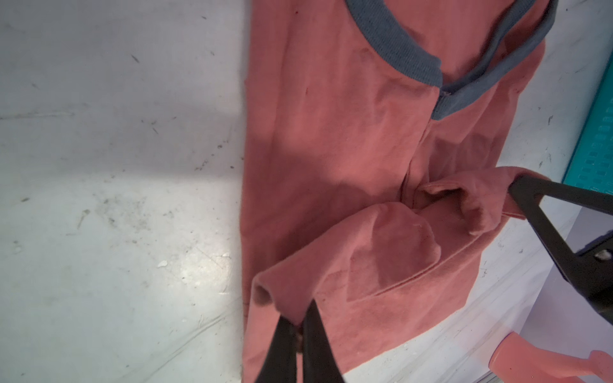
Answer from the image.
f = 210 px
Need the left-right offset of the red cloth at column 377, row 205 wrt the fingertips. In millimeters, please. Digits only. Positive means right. 53
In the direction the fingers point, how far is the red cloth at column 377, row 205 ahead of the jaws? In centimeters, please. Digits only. 6.9
